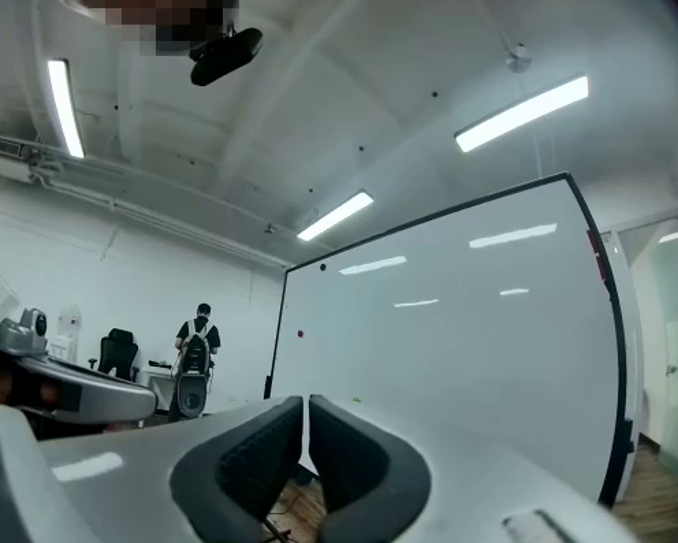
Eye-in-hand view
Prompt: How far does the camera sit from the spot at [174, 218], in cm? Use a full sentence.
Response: Along the camera's viewing axis, the spot at [174, 218] is 233.0 cm out.

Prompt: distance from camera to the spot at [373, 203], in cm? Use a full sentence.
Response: The spot at [373, 203] sits 333.1 cm from the camera.

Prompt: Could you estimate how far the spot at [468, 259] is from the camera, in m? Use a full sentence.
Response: The estimated depth of the spot at [468, 259] from the camera is 0.498 m.

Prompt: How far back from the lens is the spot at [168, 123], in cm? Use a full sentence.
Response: Looking through the camera, the spot at [168, 123] is about 180.2 cm away.

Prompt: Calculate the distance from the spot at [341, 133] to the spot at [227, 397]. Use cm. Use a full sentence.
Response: The estimated distance from the spot at [227, 397] to the spot at [341, 133] is 393.2 cm.

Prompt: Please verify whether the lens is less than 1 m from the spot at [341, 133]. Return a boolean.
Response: false

